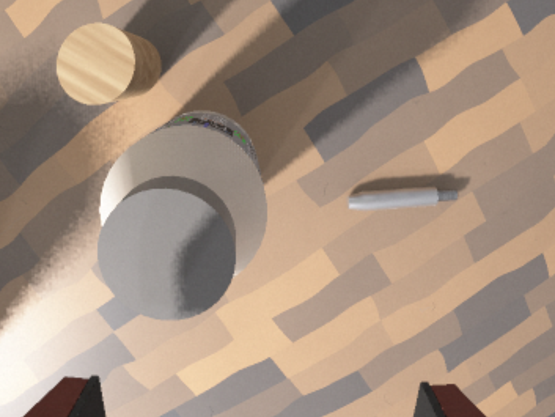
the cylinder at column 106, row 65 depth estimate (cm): 14.3
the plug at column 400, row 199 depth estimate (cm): 20.8
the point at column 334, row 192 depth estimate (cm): 21.5
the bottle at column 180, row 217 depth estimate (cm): 9.9
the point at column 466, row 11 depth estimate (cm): 19.7
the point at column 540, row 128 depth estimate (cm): 21.4
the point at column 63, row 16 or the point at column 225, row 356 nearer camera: point at column 63, row 16
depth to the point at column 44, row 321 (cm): 22.0
